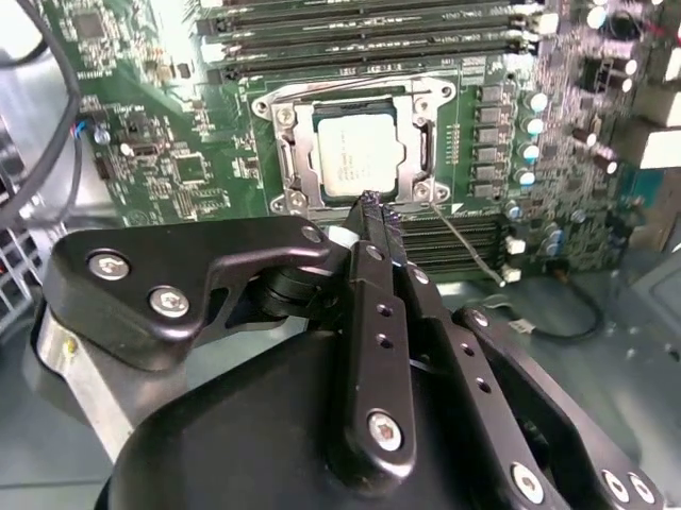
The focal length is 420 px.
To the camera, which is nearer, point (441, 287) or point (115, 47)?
point (115, 47)

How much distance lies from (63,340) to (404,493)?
61mm

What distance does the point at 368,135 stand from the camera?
0.21 meters

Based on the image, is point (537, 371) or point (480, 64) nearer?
point (537, 371)

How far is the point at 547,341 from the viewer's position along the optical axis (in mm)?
226

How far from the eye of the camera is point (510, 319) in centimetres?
24.4

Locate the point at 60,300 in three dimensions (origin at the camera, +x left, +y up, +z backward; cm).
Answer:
(4.5, -0.8, -6.7)

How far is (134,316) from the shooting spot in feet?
0.21

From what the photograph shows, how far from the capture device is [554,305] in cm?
24.7

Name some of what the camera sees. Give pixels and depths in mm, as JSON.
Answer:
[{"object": "cpu cover", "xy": [300, 159], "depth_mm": 223}]

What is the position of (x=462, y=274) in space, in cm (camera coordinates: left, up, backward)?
(-7.8, -1.4, -26.8)

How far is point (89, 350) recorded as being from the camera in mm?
69

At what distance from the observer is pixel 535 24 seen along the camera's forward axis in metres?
0.18

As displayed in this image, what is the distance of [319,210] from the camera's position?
0.24 m

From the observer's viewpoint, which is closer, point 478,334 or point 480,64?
point 478,334

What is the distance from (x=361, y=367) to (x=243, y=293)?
4.6 centimetres

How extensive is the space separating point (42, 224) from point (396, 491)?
283mm

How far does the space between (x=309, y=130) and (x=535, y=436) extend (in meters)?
0.17
